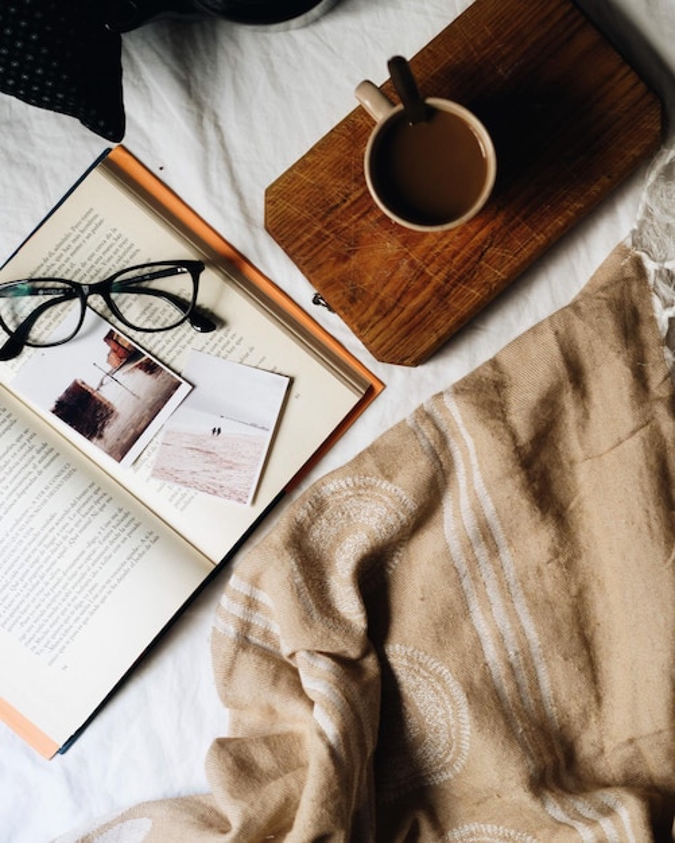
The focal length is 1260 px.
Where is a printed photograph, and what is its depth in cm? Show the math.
Position in the image: (104, 388)
Opposite edges: (31, 357), (169, 416)
Apparent size = sqrt((169 - 31)^2 + (416 - 357)^2) = 150 px
Physical size ≈ 9.2 cm
Distance from the camera = focal length * physical size / apparent size = 1260 * 9.2 / 150 = 77.3 cm
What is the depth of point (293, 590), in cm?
72.1
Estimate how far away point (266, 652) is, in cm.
74.0
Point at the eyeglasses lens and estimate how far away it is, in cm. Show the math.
Position in the image: (154, 295)
Opposite edges: (111, 298), (196, 294)
Apparent size = sqrt((196 - 111)^2 + (298 - 294)^2) = 85 px
Physical size ≈ 5.2 cm
Distance from the camera = focal length * physical size / apparent size = 1260 * 5.2 / 85 = 77.1 cm
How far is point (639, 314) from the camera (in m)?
0.729
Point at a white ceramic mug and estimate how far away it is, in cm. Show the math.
Position in the image: (427, 162)
Opposite edges: (355, 92), (477, 212)
Apparent size = sqrt((477 - 355)^2 + (212 - 92)^2) = 171 px
Physical size ≈ 9.5 cm
Distance from the camera = focal length * physical size / apparent size = 1260 * 9.5 / 171 = 70.0 cm
